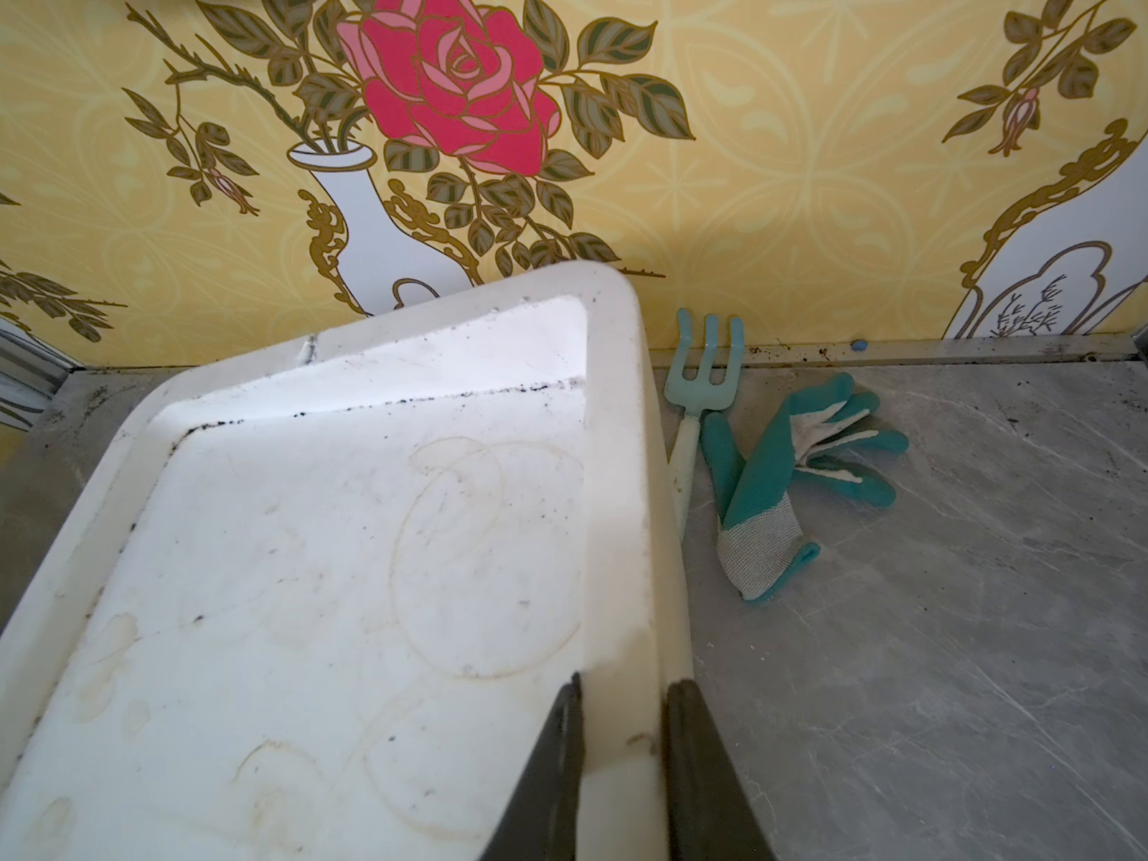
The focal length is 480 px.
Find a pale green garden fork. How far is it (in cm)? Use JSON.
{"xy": [697, 396], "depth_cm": 43.1}
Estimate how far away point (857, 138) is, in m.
0.306
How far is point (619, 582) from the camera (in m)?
0.105
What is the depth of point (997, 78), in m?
0.271
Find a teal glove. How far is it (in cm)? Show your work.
Position in the image: (816, 425)
Opposite edges: (719, 519), (878, 403)
Span in pixels = sqrt((878 - 719)**2 + (519 - 403)**2) = 197 px
Actual span ~ 15.4 cm
Depth = focal length * actual span / span in pixels = 480 * 15.4 / 197 = 37.5 cm
